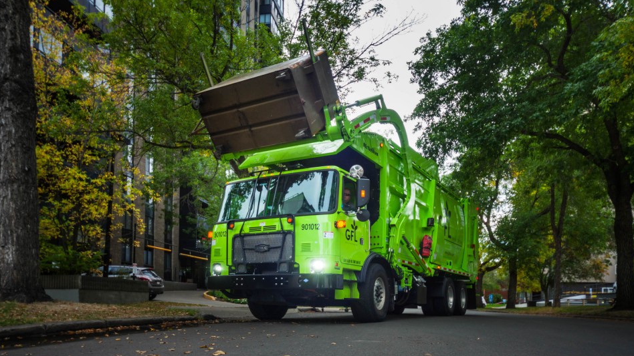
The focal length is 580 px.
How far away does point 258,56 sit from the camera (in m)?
17.6

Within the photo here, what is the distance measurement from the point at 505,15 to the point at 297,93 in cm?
805

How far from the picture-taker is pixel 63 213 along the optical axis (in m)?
19.8

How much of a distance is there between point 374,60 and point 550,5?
18.6 feet

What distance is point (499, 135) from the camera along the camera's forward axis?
1450 centimetres

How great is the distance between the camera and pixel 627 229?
1782cm

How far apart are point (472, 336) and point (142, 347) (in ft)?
15.0

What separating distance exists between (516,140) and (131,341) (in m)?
15.0

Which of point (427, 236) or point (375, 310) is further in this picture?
point (427, 236)

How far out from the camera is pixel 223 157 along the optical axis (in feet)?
36.0

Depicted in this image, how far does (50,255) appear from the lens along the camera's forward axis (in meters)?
15.8

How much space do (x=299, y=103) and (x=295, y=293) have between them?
330 cm

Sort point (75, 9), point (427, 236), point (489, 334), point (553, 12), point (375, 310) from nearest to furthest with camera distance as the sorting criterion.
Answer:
1. point (489, 334)
2. point (375, 310)
3. point (427, 236)
4. point (553, 12)
5. point (75, 9)

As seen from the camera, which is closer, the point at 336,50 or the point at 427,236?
the point at 427,236

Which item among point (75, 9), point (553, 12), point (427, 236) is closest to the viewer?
point (427, 236)

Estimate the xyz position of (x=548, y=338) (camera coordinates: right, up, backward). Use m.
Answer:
(3.26, -2.27, -8.20)

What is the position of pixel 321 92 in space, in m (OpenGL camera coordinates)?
(0.07, 1.44, -9.81)

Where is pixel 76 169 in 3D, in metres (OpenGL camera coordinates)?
(-7.52, 0.27, -18.18)

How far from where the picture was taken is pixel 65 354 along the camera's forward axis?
6.05m

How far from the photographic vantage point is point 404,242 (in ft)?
37.8

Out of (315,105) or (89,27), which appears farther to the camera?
(89,27)

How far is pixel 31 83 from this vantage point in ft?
35.7

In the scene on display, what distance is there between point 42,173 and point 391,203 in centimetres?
1200
